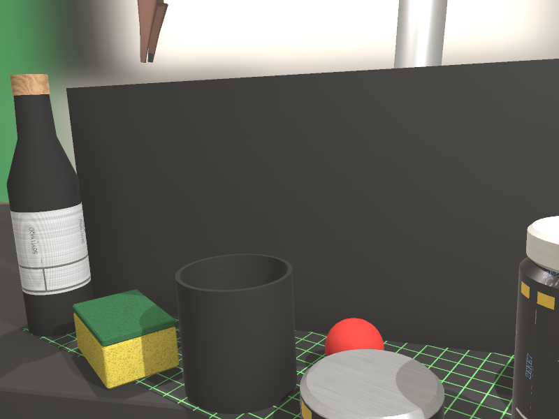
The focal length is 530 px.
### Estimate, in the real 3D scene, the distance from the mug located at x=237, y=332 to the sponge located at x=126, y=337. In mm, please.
98 mm.

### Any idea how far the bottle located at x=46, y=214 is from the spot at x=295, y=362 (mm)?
250 mm.

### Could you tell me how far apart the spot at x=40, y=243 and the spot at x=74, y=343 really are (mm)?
92 mm.

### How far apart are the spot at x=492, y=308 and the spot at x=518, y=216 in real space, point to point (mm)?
75 mm.

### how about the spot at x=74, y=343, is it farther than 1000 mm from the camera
No.

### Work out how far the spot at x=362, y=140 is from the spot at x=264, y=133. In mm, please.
82 mm.

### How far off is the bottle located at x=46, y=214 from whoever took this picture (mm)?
456 mm.

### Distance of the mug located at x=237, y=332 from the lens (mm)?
335 mm.

